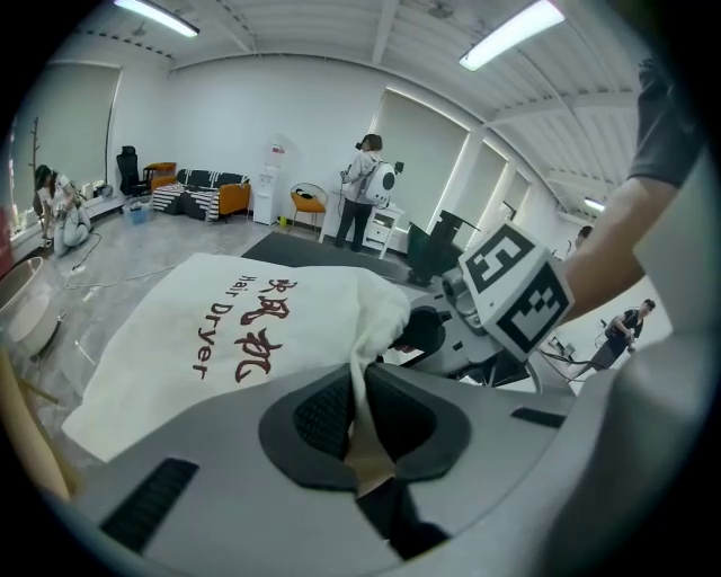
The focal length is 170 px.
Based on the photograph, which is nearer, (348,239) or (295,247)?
(295,247)

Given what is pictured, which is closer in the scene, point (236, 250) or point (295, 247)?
point (295, 247)

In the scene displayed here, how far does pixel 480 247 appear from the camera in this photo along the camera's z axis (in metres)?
0.134

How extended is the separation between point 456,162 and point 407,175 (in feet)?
3.061

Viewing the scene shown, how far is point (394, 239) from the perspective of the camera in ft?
9.157

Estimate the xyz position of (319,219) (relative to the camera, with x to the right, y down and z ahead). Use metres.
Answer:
(-0.592, -0.997, 2.544)

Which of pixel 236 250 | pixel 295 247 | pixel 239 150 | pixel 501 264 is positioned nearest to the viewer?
pixel 501 264

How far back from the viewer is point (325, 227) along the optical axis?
2.223 m

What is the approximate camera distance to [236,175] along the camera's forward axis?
80.35 inches

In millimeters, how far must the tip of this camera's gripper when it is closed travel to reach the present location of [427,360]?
57

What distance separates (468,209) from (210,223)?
4197 millimetres

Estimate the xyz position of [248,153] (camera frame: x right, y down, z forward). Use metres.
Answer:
(-1.635, -1.941, 1.924)

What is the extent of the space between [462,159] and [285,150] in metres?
2.784

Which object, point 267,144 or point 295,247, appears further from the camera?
point 267,144

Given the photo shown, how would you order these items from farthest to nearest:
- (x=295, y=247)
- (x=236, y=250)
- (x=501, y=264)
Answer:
1. (x=236, y=250)
2. (x=295, y=247)
3. (x=501, y=264)

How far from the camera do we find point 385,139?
2.054m

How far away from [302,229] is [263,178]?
0.957 m

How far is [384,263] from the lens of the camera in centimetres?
45.4

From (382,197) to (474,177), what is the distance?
2.144 m

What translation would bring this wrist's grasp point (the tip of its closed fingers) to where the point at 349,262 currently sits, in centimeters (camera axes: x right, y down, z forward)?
(-2.5, -10.2, 28.8)

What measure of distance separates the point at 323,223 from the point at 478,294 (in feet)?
7.550

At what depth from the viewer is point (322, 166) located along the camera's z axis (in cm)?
215.6

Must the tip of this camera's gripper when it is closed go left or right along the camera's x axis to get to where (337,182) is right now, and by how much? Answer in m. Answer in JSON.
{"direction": "left", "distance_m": 0.298}

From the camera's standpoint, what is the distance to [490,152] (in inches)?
82.29

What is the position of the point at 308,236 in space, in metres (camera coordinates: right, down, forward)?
(-0.722, -0.685, 2.407)

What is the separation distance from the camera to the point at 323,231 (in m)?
2.254
